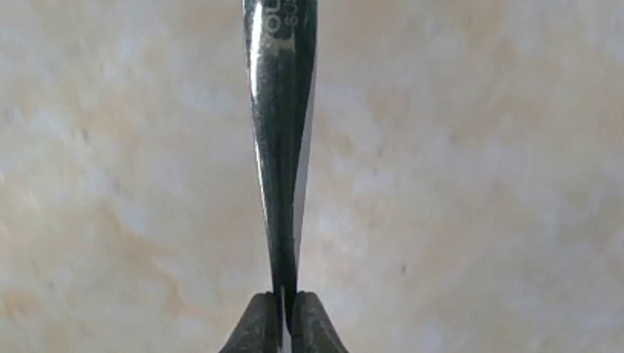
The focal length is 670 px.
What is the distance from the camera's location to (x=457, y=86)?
0.255 meters

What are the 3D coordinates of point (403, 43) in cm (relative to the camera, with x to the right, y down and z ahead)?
(3.4, -4.9, 25.1)

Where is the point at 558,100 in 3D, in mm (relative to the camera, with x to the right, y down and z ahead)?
(96, -29, 260)

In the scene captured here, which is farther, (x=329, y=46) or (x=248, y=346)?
(x=329, y=46)

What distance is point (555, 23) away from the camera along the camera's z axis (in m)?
0.254

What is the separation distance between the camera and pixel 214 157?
25.2cm

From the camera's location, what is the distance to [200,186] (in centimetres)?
25.3

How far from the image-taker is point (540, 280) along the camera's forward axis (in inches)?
10.76

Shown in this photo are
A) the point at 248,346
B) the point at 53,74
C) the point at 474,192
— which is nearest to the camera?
the point at 248,346

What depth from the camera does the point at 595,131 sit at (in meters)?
0.263

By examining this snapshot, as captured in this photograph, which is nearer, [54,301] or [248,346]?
[248,346]

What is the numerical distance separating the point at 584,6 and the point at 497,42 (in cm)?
3.6

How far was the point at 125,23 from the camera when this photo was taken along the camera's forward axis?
0.788ft

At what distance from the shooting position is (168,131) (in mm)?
248

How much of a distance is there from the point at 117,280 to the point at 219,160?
2.44 inches

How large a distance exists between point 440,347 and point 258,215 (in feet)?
0.310

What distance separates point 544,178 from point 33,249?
202 millimetres

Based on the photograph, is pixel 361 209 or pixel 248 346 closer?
pixel 248 346

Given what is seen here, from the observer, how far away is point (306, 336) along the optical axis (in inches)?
4.29

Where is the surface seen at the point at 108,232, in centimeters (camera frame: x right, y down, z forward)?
(-7.8, 2.2, 25.3)

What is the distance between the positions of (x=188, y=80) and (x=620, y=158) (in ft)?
0.565

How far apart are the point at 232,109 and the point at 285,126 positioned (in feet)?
0.411

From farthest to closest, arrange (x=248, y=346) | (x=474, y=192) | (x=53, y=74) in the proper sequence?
1. (x=474, y=192)
2. (x=53, y=74)
3. (x=248, y=346)
